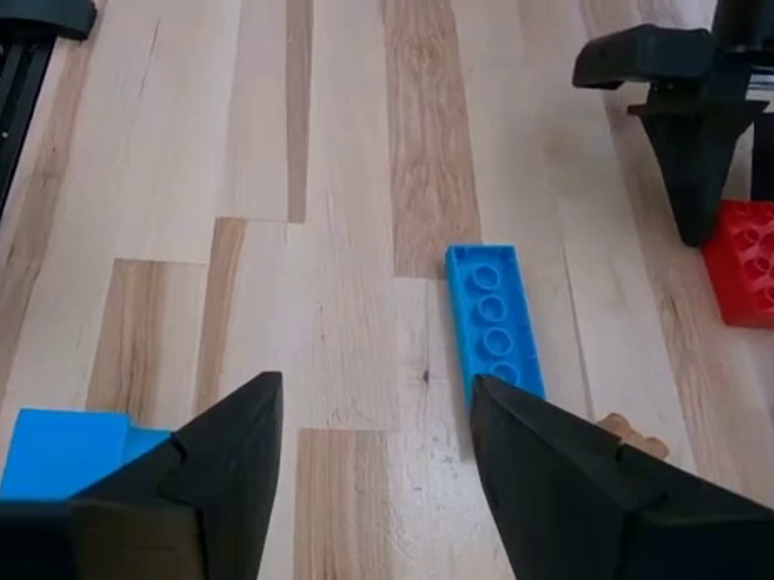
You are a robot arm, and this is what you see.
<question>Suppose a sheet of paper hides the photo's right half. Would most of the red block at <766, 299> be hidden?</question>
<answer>yes</answer>
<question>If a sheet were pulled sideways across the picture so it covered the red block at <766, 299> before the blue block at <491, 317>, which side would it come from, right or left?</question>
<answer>right</answer>
